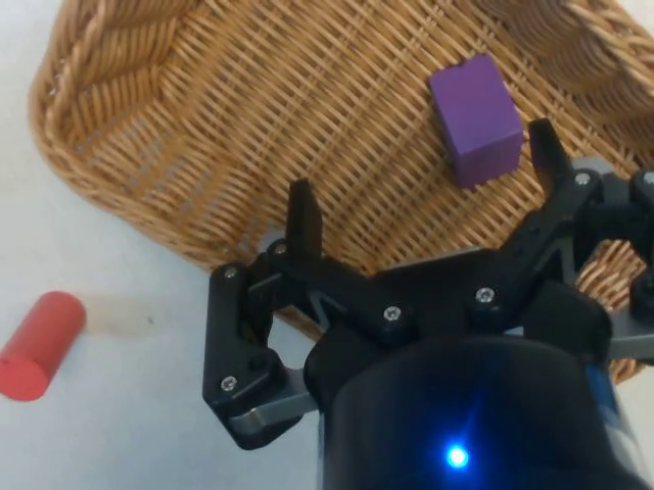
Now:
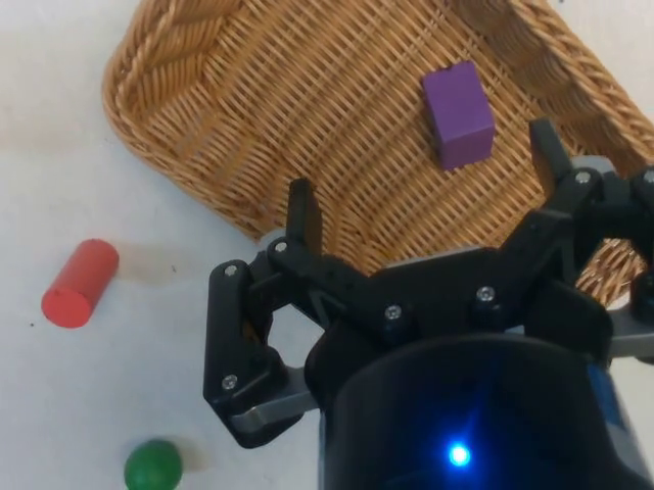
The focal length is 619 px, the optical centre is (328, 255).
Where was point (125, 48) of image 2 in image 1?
[49, 64]
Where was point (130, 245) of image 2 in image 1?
[97, 297]
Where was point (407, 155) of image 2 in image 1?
[415, 173]
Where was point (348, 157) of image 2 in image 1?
[345, 179]
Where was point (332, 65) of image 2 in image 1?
[316, 70]
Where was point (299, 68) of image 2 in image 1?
[277, 76]
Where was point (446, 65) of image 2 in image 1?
[456, 61]
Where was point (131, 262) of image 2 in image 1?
[100, 315]
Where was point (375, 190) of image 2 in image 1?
[380, 216]
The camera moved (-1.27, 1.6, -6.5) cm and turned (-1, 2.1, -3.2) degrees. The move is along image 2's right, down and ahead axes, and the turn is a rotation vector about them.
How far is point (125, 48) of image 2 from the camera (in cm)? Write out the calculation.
In image 1: (49, 64)
Lens distortion: small
Without the rotation = (49, 64) rotated by (1, -2.1, 3.2) degrees = (31, 32)
Disparity in x = 31 - 125 = -94 px
Pixels from centre = 31 - 328 = -297 px
Depth = (focal length * move right - pixels from centre * move ahead) / disparity = (619 * (-1.27) - (-297) * (-6.5)) / (-94) = (-786.13 - 1930.5) / (-94) = -2716.63 / (-94) = 28.9 cm
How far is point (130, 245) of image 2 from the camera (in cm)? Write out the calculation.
In image 1: (97, 297)
Lens distortion: small
Without the rotation = (97, 297) rotated by (1, -2.1, 3.2) degrees = (69, 273)
Disparity in x = 69 - 130 = -61 px
Pixels from centre = 69 - 328 = -259 px
Depth = (focal length * move right - pixels from centre * move ahead) / disparity = (619 * (-1.27) - (-259) * (-6.5)) / (-61) = (-786.13 - 1683.5) / (-61) = -2469.63 / (-61) = 40.5 cm
